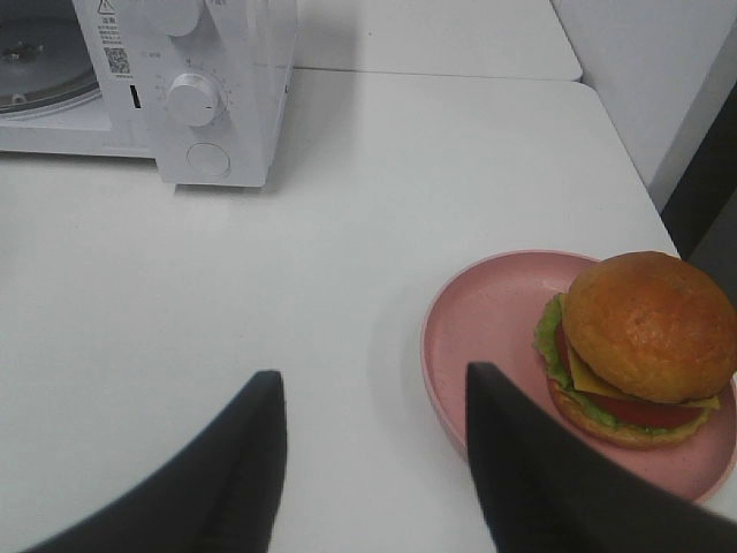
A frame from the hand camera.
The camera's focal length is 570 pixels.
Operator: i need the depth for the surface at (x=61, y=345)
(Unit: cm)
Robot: I'd estimate 41.4cm.
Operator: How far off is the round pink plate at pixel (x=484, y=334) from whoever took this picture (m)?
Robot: It's 0.424m away.
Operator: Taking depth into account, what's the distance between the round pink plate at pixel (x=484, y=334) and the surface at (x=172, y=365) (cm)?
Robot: approx 22.4cm
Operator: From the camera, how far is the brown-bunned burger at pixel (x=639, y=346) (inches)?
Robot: It's about 12.6in away.
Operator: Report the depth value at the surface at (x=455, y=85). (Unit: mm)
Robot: Looks like 676mm.
